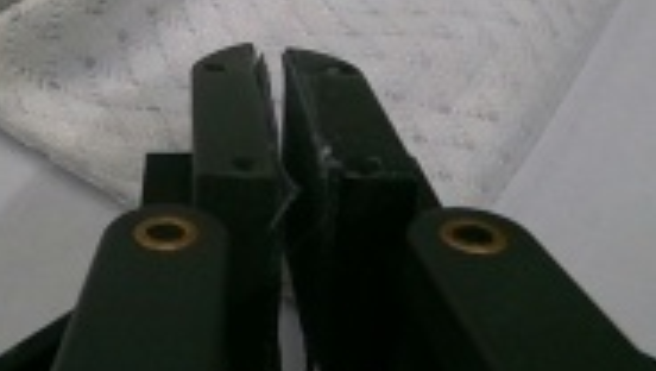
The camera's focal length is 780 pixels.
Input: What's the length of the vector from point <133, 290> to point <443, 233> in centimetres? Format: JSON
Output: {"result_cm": 2.9}
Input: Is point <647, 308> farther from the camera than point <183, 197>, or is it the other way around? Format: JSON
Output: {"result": "point <647, 308>"}
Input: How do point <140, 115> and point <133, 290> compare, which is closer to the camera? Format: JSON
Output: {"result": "point <133, 290>"}
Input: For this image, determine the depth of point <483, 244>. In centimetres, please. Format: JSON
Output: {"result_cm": 7.5}
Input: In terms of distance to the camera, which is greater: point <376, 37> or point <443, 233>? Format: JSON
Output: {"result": "point <376, 37>"}
